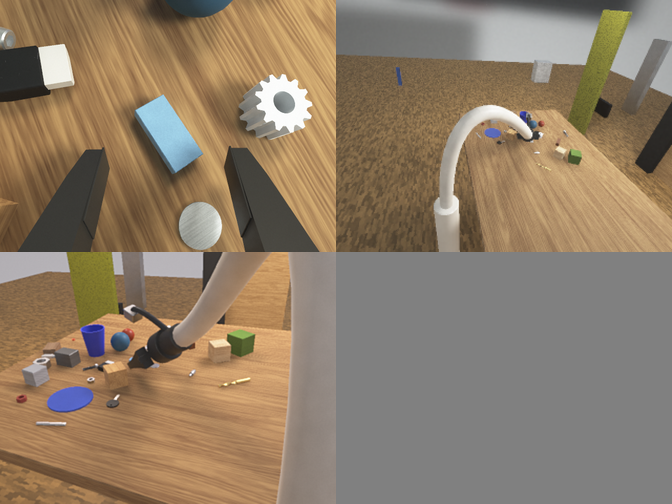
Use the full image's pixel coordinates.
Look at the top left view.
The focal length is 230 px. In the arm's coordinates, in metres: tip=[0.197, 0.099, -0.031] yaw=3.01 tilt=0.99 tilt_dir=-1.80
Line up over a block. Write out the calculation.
Block: pixel (167, 133)
Going straight down, the gripper lands at: (162, 160)
Gap right in the picture ≈ 0.001 m
Gap up in the picture ≈ 0.013 m
Picture right, in the arm's axes = (cos(yaw), sin(yaw)) = (cos(3.01), sin(3.01)) = (-0.991, 0.131)
Picture up, in the arm's axes = (-sin(yaw), cos(yaw)) = (-0.131, -0.991)
Move = gap right × picture right + gap up × picture up = 0.001 × (-0.991, 0.131) + 0.013 × (-0.131, -0.991) = (-0.003, -0.013) m
Goal = tip + move = (0.197, 0.099) + (-0.003, -0.013) = (0.194, 0.086) m
Distance to move = √((-0.003)² + (-0.013)²) = 0.013 m
Lined up to begin with (within 0.02 m)? 0.013 < 0.02, so yes
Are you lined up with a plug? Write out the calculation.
Plug: pixel (33, 71)
Going straight down, the gripper lands at: (162, 160)
Gap right in the picture ≈ -0.072 m
Gap up in the picture ≈ 0.045 m
Picture right, in the arm's axes = (cos(yaw), sin(yaw)) = (cos(3.01), sin(3.01)) = (-0.991, 0.131)
Picture up, in the arm's axes = (-sin(yaw), cos(yaw)) = (-0.131, -0.991)
Move = gap right × picture right + gap up × picture up = -0.072 × (-0.991, 0.131) + 0.045 × (-0.131, -0.991) = (0.065, -0.054) m
Goal = tip + move = (0.197, 0.099) + (0.065, -0.054) = (0.262, 0.045) m
Distance to move = √(0.065² + (-0.054)²) = 0.085 m
Lined up (within 0.02 m)? 0.085 ≥ 0.02, so no
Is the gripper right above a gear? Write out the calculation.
Gear: pixel (267, 112)
Going straight down, the gripper lands at: (162, 160)
Gap right in the picture ≈ 0.057 m
Gap up in the picture ≈ 0.026 m
Picture right, in the arm's axes = (cos(yaw), sin(yaw)) = (cos(3.01), sin(3.01)) = (-0.991, 0.131)
Picture up, in the arm's axes = (-sin(yaw), cos(yaw)) = (-0.131, -0.991)
Move = gap right × picture right + gap up × picture up = 0.057 × (-0.991, 0.131) + 0.026 × (-0.131, -0.991) = (-0.060, -0.018) m
Goal = tip + move = (0.197, 0.099) + (-0.060, -0.018) = (0.137, 0.081) m
Distance to move = √((-0.060)² + (-0.018)²) = 0.063 m
Lined up (within 0.02 m)? 0.063 ≥ 0.02, so no
